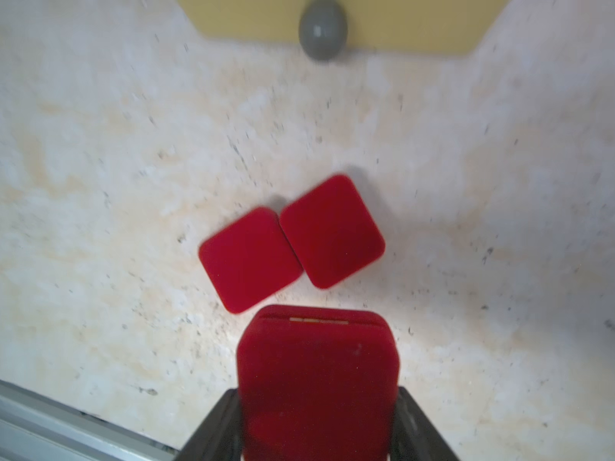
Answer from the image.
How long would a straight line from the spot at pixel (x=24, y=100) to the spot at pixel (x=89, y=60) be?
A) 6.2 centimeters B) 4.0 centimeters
A
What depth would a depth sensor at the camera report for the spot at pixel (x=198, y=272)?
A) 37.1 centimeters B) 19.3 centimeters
B
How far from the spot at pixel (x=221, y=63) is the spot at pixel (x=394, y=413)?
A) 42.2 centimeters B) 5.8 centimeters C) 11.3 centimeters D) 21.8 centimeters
D
